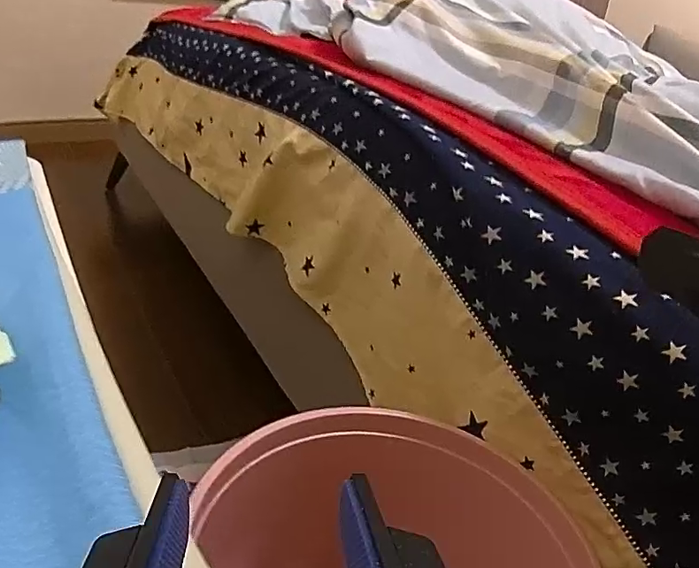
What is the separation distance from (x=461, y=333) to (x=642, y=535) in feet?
0.592

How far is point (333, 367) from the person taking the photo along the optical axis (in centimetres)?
50.1

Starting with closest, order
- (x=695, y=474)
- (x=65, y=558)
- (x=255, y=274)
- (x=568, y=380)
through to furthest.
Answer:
(x=65, y=558) → (x=695, y=474) → (x=568, y=380) → (x=255, y=274)

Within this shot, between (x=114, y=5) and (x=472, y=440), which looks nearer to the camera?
(x=472, y=440)

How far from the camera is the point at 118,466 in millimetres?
197

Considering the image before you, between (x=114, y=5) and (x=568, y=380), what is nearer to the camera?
(x=568, y=380)

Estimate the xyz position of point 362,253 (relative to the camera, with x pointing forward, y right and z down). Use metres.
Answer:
(0.451, 0.011, -0.025)

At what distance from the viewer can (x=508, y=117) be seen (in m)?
0.433

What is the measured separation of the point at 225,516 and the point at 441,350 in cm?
18.8

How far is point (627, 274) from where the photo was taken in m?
0.283

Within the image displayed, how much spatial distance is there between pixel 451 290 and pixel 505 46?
303mm

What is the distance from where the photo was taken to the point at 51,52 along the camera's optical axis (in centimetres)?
124.4

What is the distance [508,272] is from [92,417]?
0.801ft

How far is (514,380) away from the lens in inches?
13.15

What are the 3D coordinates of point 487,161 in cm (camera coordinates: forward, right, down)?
(37.9, 10.1, -8.9)

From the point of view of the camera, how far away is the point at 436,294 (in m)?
0.385

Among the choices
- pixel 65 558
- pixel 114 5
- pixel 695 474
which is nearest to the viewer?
pixel 65 558

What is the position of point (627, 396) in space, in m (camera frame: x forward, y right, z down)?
(0.271, 0.157, 0.057)

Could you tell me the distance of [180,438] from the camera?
65.6 centimetres

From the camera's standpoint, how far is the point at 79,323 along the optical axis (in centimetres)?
27.4

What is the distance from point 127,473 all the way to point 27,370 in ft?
0.271

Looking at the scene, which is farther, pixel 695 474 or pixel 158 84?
pixel 158 84

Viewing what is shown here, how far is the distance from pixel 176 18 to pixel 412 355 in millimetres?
796
